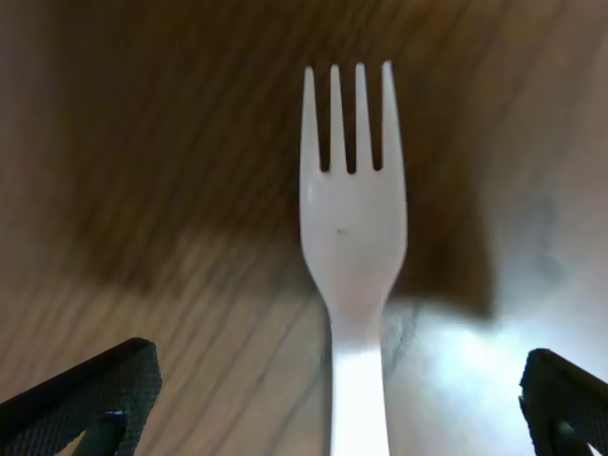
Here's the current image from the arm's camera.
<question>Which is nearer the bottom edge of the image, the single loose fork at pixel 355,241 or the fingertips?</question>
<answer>The fingertips.</answer>
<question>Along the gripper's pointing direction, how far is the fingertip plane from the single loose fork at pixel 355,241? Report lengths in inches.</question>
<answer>0.8 in.</answer>
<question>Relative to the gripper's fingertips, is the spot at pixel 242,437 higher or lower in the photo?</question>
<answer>Lower.</answer>
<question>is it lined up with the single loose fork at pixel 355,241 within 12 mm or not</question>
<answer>No.</answer>
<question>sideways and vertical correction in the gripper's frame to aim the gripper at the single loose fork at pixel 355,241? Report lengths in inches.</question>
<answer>Right: 0.2 in, up: 1.0 in.</answer>
